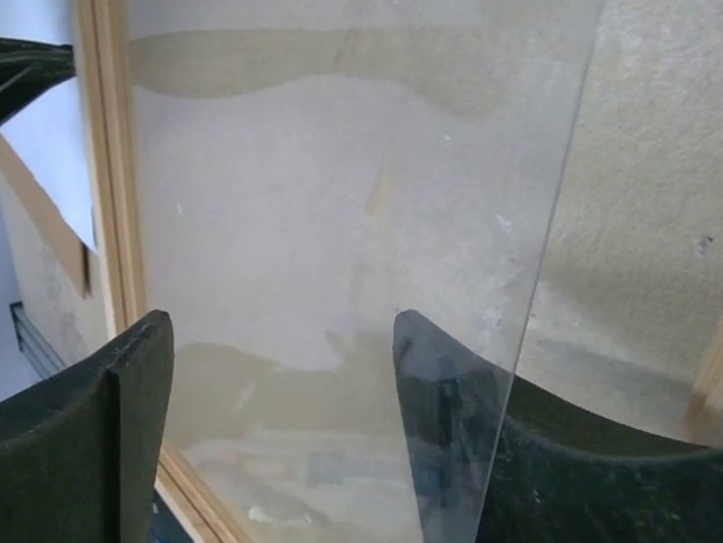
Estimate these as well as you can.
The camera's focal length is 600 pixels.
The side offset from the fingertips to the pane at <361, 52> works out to 23 millimetres right.
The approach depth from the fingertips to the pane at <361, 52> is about 81 millimetres.
